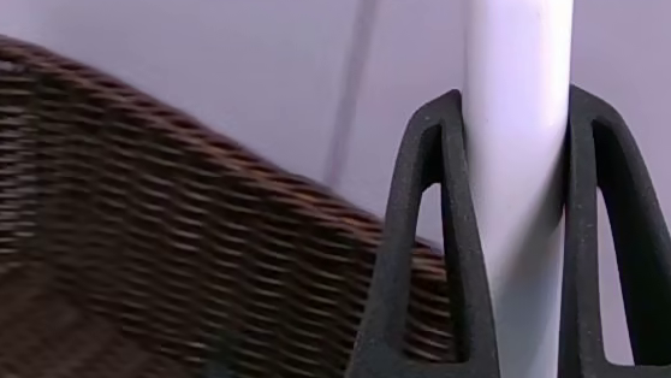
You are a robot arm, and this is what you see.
Query: Check whether the spot at pixel (386, 61) lies at a greater depth than the spot at pixel (616, 51). Answer yes or no.
Result: yes
Query: Looking from the camera, how much further away is the spot at pixel (346, 166) than the spot at pixel (617, 51) (inches)?
Result: 3.1 inches
Query: how far between the spot at pixel (1, 373) and the spot at pixel (616, 51)
In inches, please.
Result: 10.9 inches
Query: What's farther from the viewpoint: the spot at pixel (652, 45) or the spot at pixel (1, 373)?
Result: the spot at pixel (1, 373)
Query: Range to the spot at pixel (288, 244) (inches)?
Result: 12.5 inches
